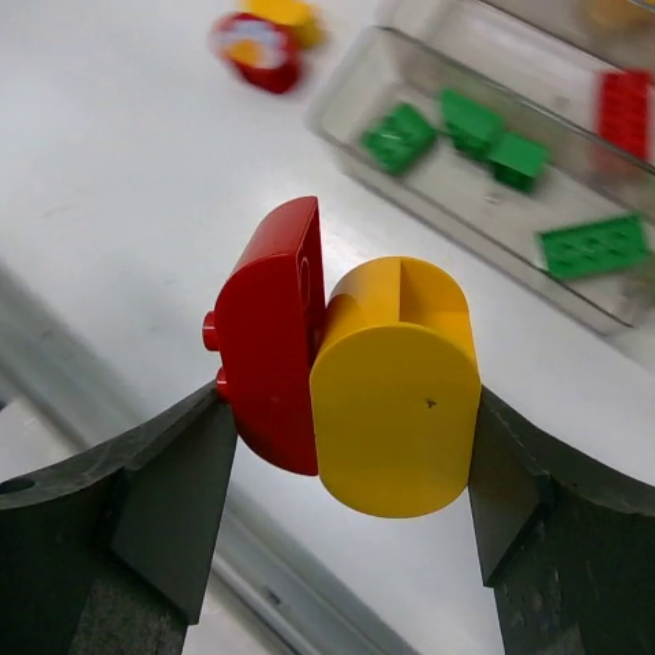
Switching sharp focus from the red lego near (265,321) to the yellow lego near (304,30), should the focus distance move nearer or farther?
Farther.

Zoomed in at the top of this image and scrolling down, which of the yellow studded plastic brick near (395,385) or the yellow lego near (304,30) comes into view first?
The yellow lego.

In a horizontally flipped copy of this image, which side of the red lego near (265,321) would the yellow studded plastic brick near (395,385) be on, left or right?
Left.

After rotating the photo 90 degrees clockwise, is the yellow studded plastic brick near (395,385) lower or higher than the red lego near (265,321)?
Lower.

Suppose the yellow lego near (304,30) and the red lego near (265,321) were shifted, keeping their distances from the camera, so it looked straight through both. Which would be at the back, the red lego near (265,321) or the yellow lego near (304,30)?
The yellow lego.

